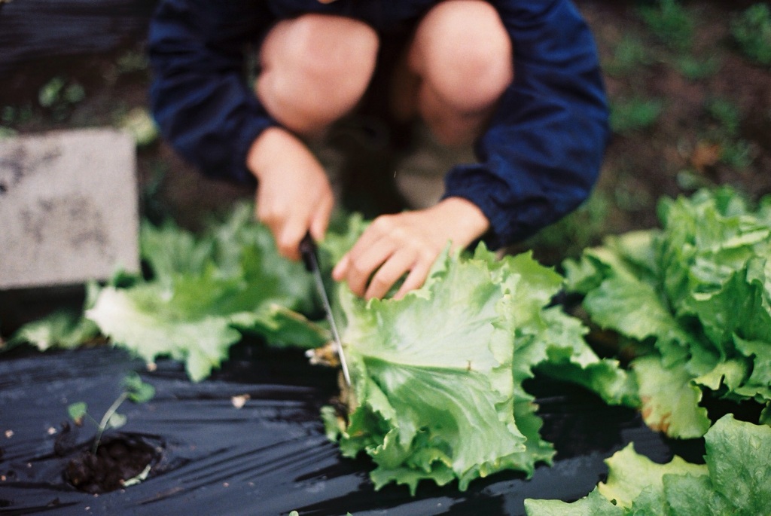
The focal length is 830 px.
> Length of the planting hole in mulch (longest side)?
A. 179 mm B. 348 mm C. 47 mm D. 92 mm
D
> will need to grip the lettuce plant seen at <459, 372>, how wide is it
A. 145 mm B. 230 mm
B
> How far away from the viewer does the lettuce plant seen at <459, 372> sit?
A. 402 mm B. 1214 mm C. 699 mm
C
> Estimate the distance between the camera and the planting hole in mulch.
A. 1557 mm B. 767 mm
B
